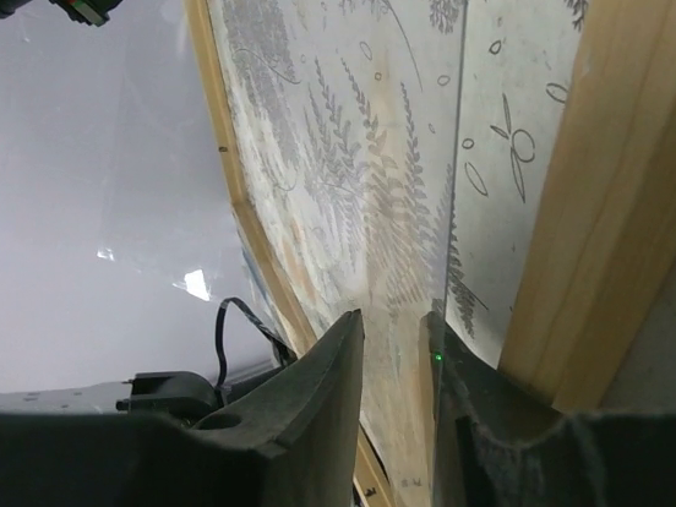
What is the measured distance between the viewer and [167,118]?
615 mm

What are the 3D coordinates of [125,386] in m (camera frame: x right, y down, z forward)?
(-0.167, 0.106, 0.438)

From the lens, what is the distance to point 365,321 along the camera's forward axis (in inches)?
9.67

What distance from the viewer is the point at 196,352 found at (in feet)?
2.57

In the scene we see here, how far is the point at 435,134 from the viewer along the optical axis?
0.430 ft

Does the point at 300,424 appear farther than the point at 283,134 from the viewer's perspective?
No

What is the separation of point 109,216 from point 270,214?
0.32m

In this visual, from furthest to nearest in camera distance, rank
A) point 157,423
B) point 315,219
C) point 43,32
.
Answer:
1. point 43,32
2. point 315,219
3. point 157,423

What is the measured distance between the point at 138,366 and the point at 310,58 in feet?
2.15

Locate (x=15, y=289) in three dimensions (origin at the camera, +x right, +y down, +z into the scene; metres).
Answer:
(-0.368, 0.042, 0.645)

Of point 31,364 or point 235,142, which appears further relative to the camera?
point 31,364

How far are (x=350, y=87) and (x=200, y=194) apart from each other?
52.6 centimetres

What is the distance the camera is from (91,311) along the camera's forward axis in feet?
2.28

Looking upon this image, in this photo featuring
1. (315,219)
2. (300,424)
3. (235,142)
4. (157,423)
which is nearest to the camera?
(157,423)

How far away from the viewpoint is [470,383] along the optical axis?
0.09 meters

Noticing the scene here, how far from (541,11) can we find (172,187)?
0.62 meters

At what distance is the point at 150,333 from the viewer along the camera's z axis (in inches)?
29.18

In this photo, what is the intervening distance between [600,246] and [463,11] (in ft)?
0.19

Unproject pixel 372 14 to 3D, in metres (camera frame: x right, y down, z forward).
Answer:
(0.010, -0.065, 0.144)

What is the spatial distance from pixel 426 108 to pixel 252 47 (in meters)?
0.19

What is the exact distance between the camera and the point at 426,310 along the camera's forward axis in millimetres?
172

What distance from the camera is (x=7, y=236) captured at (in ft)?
2.02

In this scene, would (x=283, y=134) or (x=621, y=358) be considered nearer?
(x=621, y=358)
